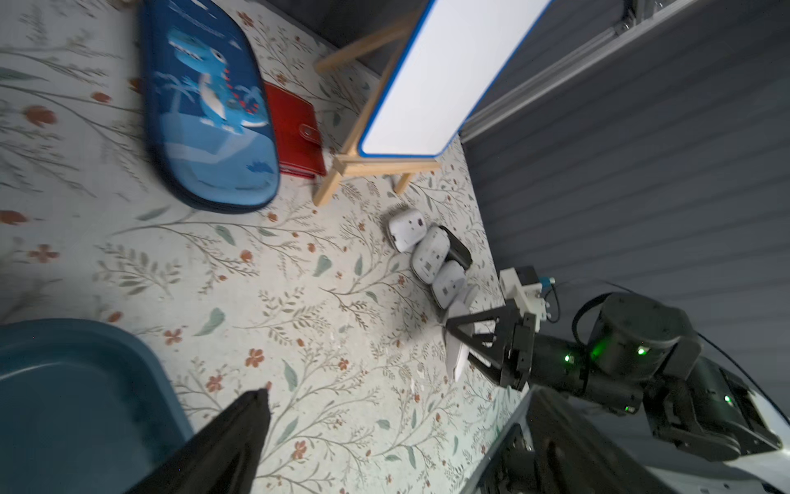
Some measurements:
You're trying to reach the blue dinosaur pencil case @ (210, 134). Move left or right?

Left

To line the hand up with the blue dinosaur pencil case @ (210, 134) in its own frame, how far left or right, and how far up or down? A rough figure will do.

Left 167 mm and up 59 mm

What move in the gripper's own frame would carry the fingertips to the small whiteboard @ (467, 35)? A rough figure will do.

Right 77 mm, up 143 mm and forward 292 mm

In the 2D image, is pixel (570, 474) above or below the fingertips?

Below

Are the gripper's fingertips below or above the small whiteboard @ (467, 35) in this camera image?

Below

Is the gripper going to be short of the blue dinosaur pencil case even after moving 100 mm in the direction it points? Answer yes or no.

Yes

